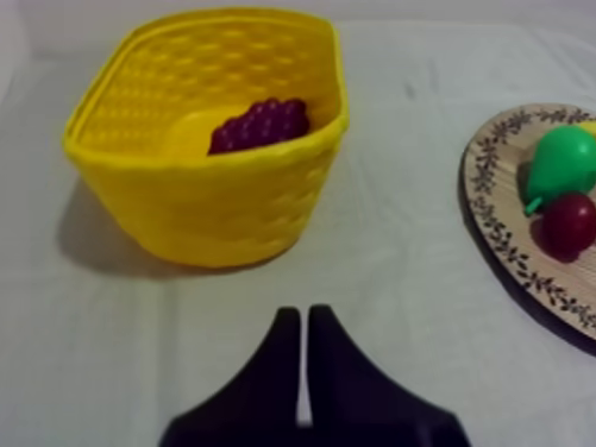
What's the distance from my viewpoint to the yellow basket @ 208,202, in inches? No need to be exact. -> 11 in.
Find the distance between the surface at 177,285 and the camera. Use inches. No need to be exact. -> 13 in.
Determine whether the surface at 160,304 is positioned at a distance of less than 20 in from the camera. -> Yes.
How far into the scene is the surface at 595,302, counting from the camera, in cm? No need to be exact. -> 30 cm.
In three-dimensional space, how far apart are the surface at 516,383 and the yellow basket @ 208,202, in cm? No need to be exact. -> 23 cm.
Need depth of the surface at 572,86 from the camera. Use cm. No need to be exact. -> 52 cm.
